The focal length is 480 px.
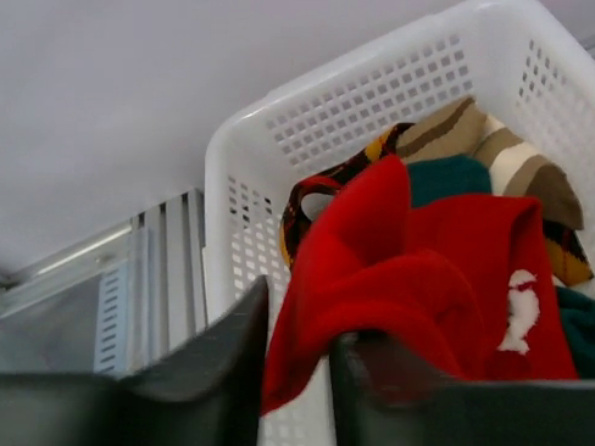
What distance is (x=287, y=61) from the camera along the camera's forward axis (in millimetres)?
424

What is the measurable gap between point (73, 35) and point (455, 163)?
307mm

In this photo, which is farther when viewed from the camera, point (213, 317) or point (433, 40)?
point (433, 40)

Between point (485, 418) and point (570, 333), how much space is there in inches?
9.83

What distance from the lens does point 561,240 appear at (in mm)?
290

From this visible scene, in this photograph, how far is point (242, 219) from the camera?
0.36 m

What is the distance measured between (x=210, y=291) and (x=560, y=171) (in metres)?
0.24

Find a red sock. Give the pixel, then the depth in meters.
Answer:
(431, 276), 0.127 meters

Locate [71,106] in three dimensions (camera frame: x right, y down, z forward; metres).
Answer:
(-0.199, -0.103, 0.422)

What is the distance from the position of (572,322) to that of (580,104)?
0.13m

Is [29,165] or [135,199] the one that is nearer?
[29,165]

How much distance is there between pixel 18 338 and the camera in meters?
0.54

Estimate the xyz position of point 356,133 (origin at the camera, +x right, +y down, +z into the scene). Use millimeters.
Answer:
(50, -75, 400)

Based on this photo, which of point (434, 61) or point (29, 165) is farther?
point (29, 165)

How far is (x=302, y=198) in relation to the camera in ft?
1.20

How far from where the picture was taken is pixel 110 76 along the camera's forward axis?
0.41 meters

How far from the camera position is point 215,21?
0.38 metres

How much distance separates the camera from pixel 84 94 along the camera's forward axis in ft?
1.36
